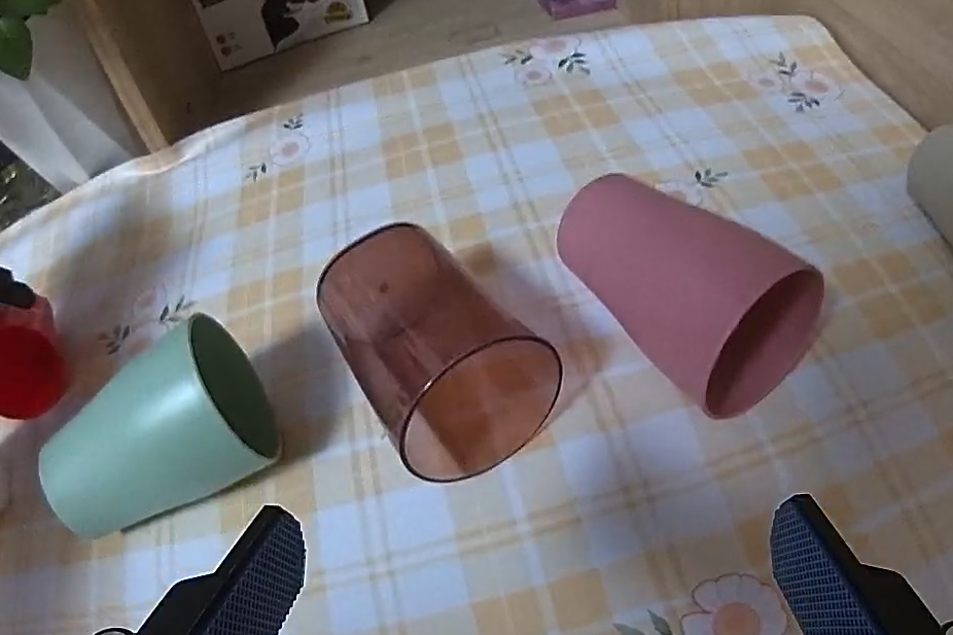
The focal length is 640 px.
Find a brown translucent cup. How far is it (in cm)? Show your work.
Pixel: (447, 407)
Endpoints: (377, 229), (509, 457)
Size in pixels = √((509 − 377)² + (457 − 229)²) = 263 px
True size ≈ 11.0 cm
Distance = focal length × true size ÷ size in pixels = 640 × 11.0 ÷ 263 = 26.8 cm
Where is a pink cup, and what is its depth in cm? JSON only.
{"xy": [715, 305], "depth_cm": 21.9}
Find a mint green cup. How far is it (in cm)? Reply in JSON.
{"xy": [183, 425], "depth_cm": 21.9}
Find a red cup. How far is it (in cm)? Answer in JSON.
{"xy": [18, 364], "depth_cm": 29.9}
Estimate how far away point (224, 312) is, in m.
0.335
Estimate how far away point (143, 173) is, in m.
0.424
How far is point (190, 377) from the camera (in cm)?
21.8
